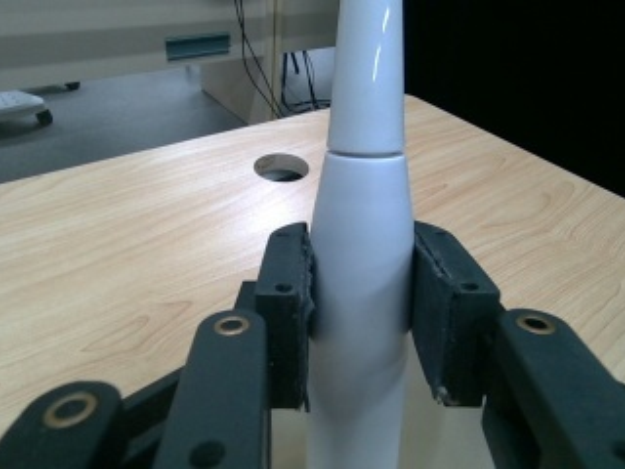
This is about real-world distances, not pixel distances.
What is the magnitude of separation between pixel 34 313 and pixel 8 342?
0.067 ft

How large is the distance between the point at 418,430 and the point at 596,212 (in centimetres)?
28.2

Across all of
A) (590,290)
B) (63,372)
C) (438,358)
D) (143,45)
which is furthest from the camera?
(143,45)

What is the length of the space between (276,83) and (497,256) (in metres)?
1.38

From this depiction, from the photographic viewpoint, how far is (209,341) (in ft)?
0.22

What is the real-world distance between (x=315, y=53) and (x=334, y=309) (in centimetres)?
186.2

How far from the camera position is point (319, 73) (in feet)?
5.96

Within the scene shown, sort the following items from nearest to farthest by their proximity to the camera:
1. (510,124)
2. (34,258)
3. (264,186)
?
1. (34,258)
2. (264,186)
3. (510,124)

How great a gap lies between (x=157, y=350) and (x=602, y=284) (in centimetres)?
29.7

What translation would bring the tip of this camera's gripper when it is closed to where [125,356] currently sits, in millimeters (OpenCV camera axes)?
(-107, 56, 108)

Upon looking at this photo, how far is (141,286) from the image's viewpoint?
0.852 feet

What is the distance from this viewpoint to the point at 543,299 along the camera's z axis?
10.98 inches

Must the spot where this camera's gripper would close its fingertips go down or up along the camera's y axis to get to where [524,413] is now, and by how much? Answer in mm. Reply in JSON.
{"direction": "down", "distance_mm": 18}

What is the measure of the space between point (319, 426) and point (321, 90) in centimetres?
183.1

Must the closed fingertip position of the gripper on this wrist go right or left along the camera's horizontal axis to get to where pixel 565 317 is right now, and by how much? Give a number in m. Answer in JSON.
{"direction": "right", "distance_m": 0.151}

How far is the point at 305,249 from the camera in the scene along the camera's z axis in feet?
0.31

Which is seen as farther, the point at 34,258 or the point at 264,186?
the point at 264,186

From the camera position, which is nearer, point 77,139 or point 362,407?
point 362,407

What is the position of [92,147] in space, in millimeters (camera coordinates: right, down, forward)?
(-791, -313, 1520)

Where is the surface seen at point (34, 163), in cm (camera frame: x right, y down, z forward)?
(-93.8, -24.1, 142.0)

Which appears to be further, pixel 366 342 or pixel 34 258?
pixel 34 258

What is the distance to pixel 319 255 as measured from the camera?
0.307ft

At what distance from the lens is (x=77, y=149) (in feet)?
4.93

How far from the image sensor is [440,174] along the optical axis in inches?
15.52

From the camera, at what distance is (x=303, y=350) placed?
7.9 cm

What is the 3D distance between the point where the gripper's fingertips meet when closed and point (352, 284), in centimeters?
2.3

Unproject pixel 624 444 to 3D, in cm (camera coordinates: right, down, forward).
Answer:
(3.5, 2.4, 4.8)
